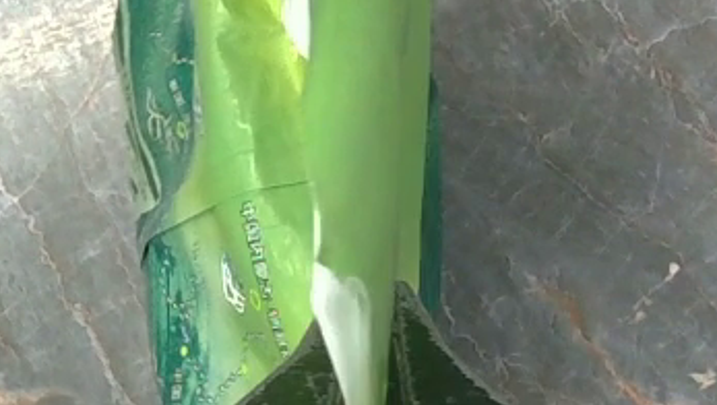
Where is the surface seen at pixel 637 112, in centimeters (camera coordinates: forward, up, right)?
(38.3, 3.9, 12.1)

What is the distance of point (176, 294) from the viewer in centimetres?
22.2

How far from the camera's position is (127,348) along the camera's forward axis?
1.213ft

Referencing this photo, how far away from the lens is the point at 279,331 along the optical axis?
191mm

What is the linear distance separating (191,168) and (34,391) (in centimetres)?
20.1

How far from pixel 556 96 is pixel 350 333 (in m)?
0.301

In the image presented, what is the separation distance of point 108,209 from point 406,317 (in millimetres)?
276

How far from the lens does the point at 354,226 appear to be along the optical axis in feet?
0.342

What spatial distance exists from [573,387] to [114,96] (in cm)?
22.9

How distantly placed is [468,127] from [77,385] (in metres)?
0.195

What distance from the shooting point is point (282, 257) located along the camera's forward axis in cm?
18.6

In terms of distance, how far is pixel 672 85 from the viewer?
15.12 inches

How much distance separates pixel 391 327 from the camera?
0.391 ft

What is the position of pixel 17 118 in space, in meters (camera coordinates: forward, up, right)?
(0.377, 0.035, -0.142)

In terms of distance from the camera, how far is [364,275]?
4.11 inches

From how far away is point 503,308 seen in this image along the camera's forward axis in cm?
37.5

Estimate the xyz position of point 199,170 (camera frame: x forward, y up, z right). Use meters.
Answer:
(0.207, 0.007, -0.036)
